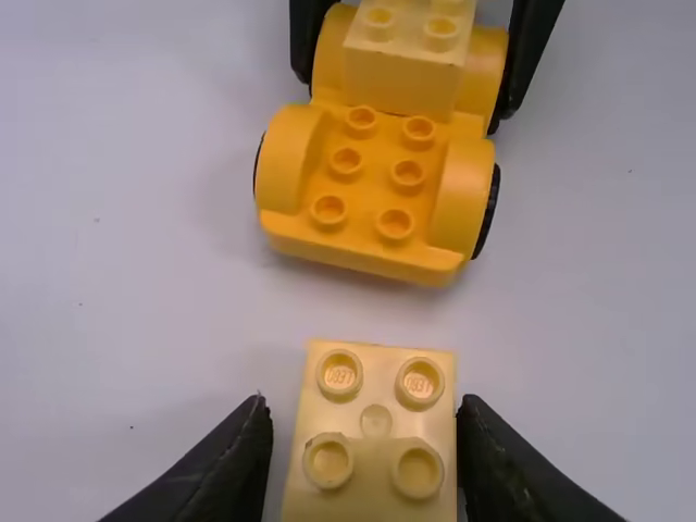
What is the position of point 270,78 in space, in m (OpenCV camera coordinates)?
(-0.033, -0.071, 0.162)

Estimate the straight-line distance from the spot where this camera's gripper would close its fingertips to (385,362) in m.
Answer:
0.017

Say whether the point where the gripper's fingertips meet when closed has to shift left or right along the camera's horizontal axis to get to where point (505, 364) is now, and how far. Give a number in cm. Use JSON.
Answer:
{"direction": "right", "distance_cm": 3.8}

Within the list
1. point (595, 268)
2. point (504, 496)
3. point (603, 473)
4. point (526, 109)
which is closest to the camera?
point (504, 496)

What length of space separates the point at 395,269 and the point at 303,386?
3.7 centimetres

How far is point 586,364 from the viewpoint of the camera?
11.1cm

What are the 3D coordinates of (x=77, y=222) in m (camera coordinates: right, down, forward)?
(-0.086, -0.013, 0.130)

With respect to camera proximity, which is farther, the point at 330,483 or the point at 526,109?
the point at 526,109

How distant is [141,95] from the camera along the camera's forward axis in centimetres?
15.6

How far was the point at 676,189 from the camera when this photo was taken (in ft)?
0.459

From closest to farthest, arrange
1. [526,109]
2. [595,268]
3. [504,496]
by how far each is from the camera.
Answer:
[504,496] → [595,268] → [526,109]

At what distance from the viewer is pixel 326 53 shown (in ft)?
0.403

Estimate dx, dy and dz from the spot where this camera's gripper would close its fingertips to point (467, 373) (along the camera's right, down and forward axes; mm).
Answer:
(28, -6, 15)

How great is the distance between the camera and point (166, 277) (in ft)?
0.399

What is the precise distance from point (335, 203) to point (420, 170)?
0.023 metres

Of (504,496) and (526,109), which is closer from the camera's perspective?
(504,496)

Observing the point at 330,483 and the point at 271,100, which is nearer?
the point at 330,483

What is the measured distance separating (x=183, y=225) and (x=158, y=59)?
3.23 inches

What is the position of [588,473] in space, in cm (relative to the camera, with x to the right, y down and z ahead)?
(5.5, 4.9, 9.9)

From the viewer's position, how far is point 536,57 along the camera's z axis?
0.390ft

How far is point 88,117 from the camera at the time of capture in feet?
0.494

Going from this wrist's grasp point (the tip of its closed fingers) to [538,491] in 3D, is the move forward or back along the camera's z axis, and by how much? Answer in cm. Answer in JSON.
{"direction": "back", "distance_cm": 3.8}

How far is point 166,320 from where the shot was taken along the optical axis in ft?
0.379

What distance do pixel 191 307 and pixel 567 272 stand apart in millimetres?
108

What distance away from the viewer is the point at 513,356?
0.368 ft

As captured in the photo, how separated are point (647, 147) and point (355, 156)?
4.37 inches

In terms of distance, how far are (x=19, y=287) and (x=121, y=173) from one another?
4.5cm
